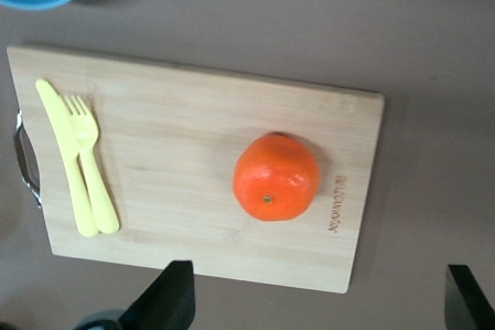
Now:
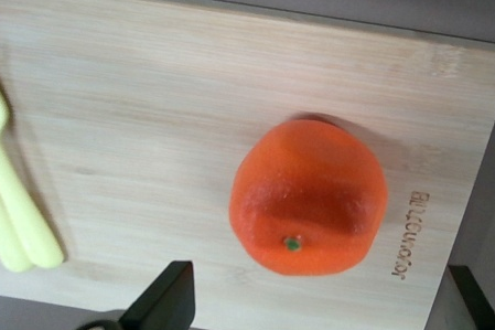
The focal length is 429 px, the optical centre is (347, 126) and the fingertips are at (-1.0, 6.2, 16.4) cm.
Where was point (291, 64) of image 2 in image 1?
[265, 105]
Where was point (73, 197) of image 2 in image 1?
[130, 185]
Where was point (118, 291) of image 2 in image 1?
[152, 250]
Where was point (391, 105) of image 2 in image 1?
[321, 126]
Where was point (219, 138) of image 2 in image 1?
[224, 146]
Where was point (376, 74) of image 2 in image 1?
[311, 110]
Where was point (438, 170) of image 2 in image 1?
[349, 163]
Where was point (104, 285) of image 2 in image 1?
[142, 246]
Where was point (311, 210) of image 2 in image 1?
[276, 181]
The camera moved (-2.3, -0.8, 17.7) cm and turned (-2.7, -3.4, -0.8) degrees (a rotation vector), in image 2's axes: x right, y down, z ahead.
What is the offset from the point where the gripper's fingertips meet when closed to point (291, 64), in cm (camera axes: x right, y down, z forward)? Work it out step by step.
In image 1: (265, 105)
Lens distortion: small
With the camera's turn undone = (265, 105) rotated by (2.7, 3.4, 0.8) degrees = (291, 84)
Parallax in y = 84 − 64 = 20 px
Pixels from centre = 84 − 126 = -42 px
Depth = (focal length × move down − pixels from centre × move ahead) ÷ parallax = (429 × (-0.8) − (-42) × 17.7) ÷ 20 = (-343.2 − (-743.4)) ÷ 20 = 400.2 ÷ 20 = 20.0 cm
Right of the camera = (x − centre x) × depth ÷ focal length = (291 − 347) × 20.0 ÷ 429 = -2.6 cm
Down from the camera = (y − centre y) × depth ÷ focal length = (64 − 126) × 20.0 ÷ 429 = -2.9 cm
From the fingertips = (right, down, depth) − fingertips = (-2.6, -2.9, 20.0) − (-1.0, 6.2, 16.4) = (-1.6, -9.1, 3.6) cm
If I closed now, would that point be between the fingertips? no
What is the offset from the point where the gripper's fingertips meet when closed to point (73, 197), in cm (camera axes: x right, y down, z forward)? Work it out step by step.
In image 1: (130, 185)
Lens distortion: small
With the camera's turn undone = (130, 185) rotated by (2.7, 3.4, 0.8) degrees = (161, 160)
Parallax in x = 161 − 73 = 88 px
Pixels from centre = 161 − 347 = -186 px
Depth = (focal length × move right − pixels from centre × move ahead) ÷ parallax = (429 × (-2.3) − (-186) × 17.7) ÷ 88 = (-986.7 − (-3292.2)) ÷ 88 = 2305.5 ÷ 88 = 26.2 cm
Right of the camera ≈ -17.0 cm
Down from the camera ≈ 4.4 cm
From the fingertips = (right, down, depth) − fingertips = (-17.0, 4.4, 26.2) − (-1.0, 6.2, 16.4) = (-16.0, -1.8, 9.8) cm
If I closed now, would that point be between the fingertips? no
